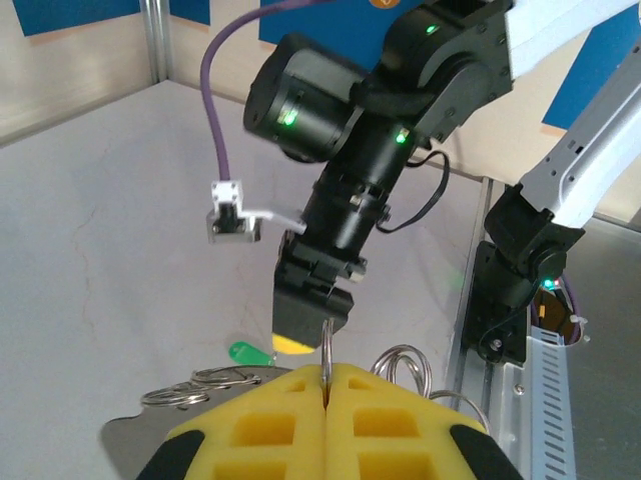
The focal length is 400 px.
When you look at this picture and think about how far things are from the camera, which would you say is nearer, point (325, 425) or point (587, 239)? Point (325, 425) is the nearer one.
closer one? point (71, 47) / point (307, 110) Should be point (307, 110).
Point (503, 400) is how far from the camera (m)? Approximately 0.396 metres.
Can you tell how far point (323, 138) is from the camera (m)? I'd estimate 0.255 metres.
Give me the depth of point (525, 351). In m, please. Close to 0.439 metres.
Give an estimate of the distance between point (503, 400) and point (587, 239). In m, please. The distance is about 0.380 metres.
